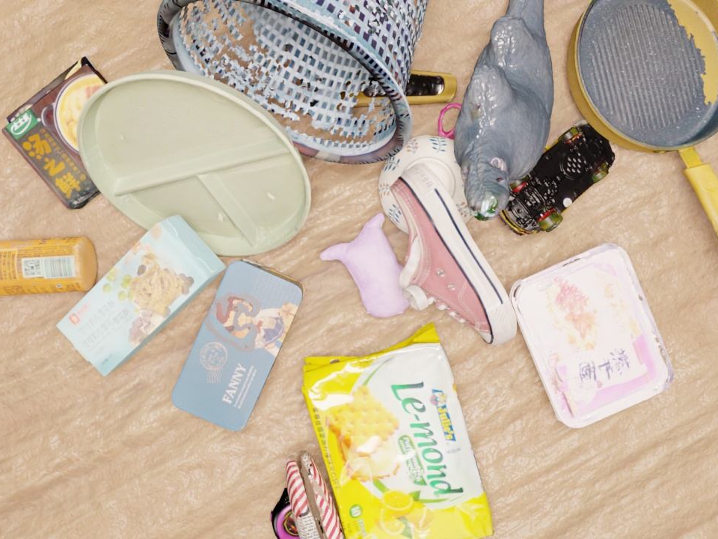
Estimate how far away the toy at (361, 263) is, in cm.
74.8
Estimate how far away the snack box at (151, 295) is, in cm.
70.6
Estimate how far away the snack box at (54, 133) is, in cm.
72.3
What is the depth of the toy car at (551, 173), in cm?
75.2
